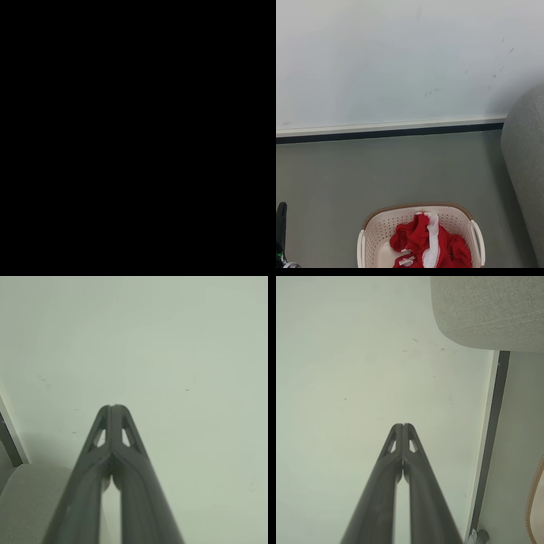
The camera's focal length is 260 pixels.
1. Depth reading at the spot at pixel [11, 541]? Answer in cm.
Roughly 56.7 centimeters.
2. What's the distance from my viewpoint to the spot at pixel [34, 417]? Answer in cm.
Depth: 74.7 centimeters.
3. How far off is the spot at pixel [145, 396] from whoever took this picture? Answer in cm.
It's 72.1 centimeters away.
4. I need to know which of the spot at pixel [117, 345] and the spot at pixel [214, 398] is farther from the camera.
The spot at pixel [214, 398] is more distant.
5. What depth does the camera see the spot at pixel [38, 432] at? Answer in cm.
About 78.1 centimeters.
